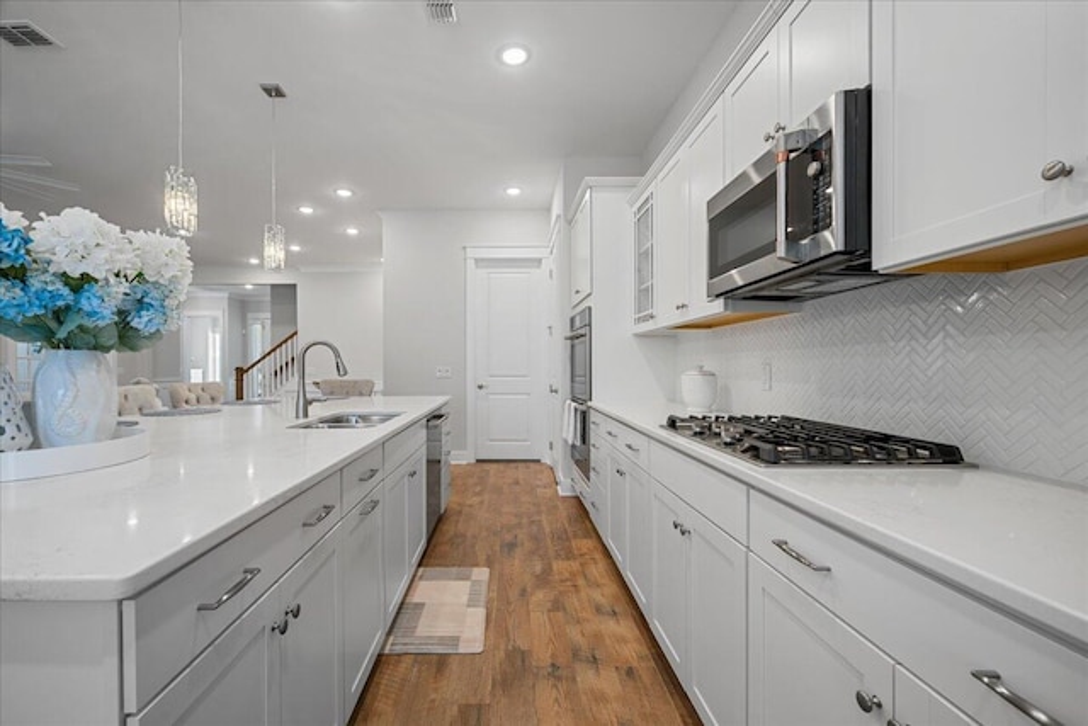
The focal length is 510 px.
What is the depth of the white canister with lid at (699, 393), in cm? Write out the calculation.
Endpoints: (699, 366), (699, 414)
True span ≈ 23.8 cm
Apparent span = 414 - 366 = 48 px
Depth = focal length × true span / apparent span = 510 × 23.8 / 48 = 252.9 cm
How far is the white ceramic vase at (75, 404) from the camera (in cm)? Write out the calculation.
Endpoints: (74, 350), (74, 445)
True span ≈ 21.3 cm
Apparent span = 445 - 350 = 95 px
Depth = focal length × true span / apparent span = 510 × 21.3 / 95 = 114.3 cm
